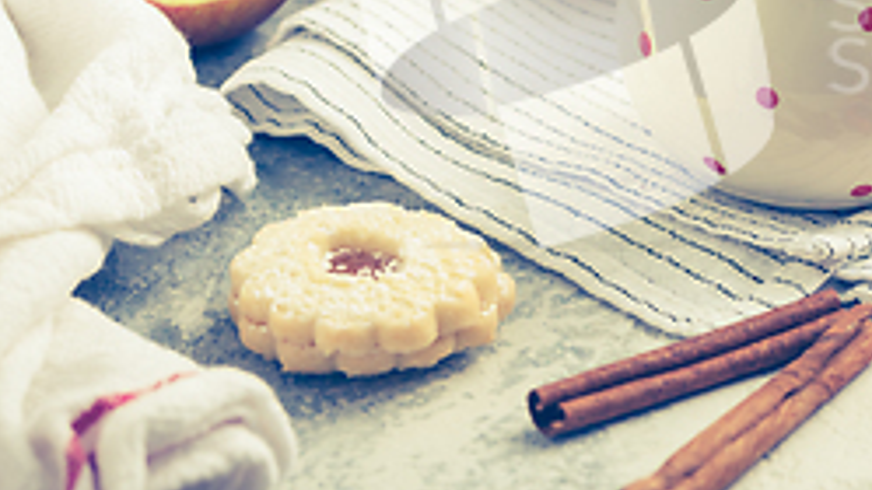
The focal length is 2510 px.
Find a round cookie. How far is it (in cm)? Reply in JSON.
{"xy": [365, 292], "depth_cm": 53.7}
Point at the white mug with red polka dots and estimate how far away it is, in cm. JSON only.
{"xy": [845, 29], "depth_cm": 54.6}
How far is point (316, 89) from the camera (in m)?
0.606
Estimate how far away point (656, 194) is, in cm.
58.7
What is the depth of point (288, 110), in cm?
60.9
